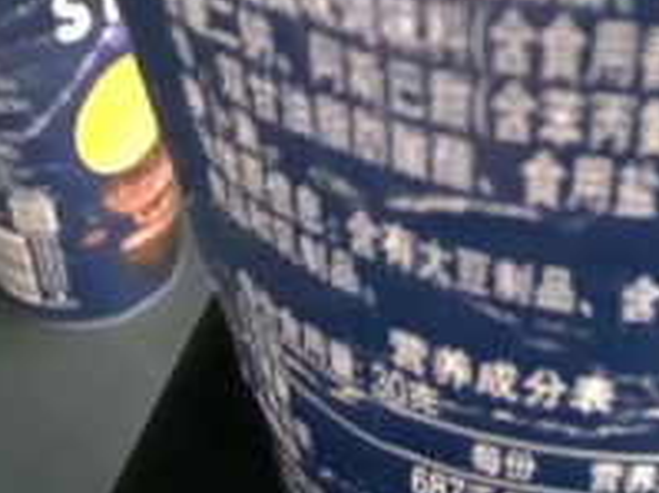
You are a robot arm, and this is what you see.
| estimated depth of pixel 4,272 (inches) | 13.7 |
| estimated depth of pixel 48,339 (inches) | 14.0 |
| estimated depth of pixel 581,438 (inches) | 2.1 |
| estimated depth of pixel 554,335 (inches) | 1.9 |
| estimated depth of pixel 8,200 (inches) | 12.6 |
